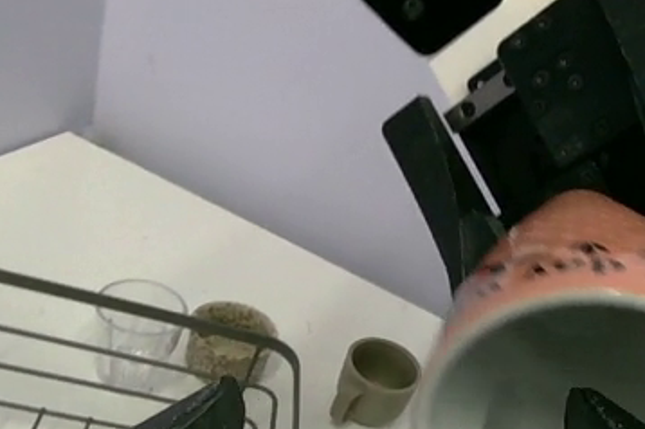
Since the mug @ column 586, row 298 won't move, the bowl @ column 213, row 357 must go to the right in the image to meet it.
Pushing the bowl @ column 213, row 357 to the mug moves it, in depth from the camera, closer
